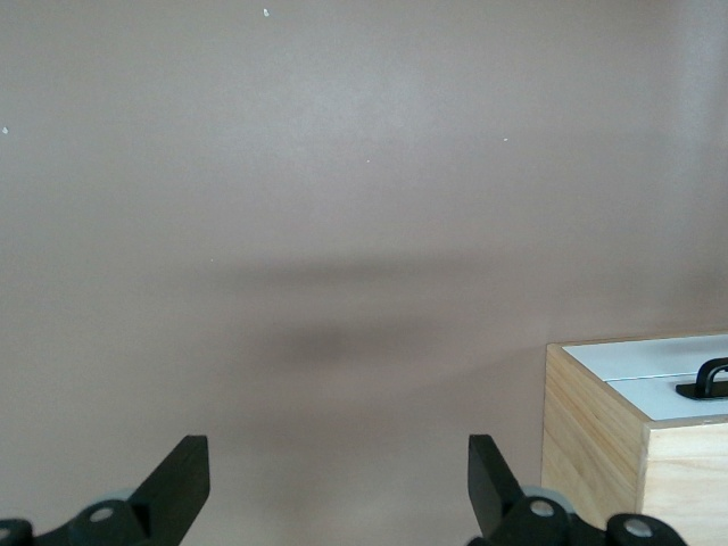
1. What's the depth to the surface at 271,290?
Its depth is about 53.6 cm.
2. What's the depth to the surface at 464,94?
Its depth is about 49.4 cm.
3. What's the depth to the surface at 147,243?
Its depth is about 51.5 cm.
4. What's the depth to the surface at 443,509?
Its depth is about 62.0 cm.
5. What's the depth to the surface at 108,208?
Its depth is about 50.2 cm.
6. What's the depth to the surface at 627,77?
Its depth is about 50.0 cm.
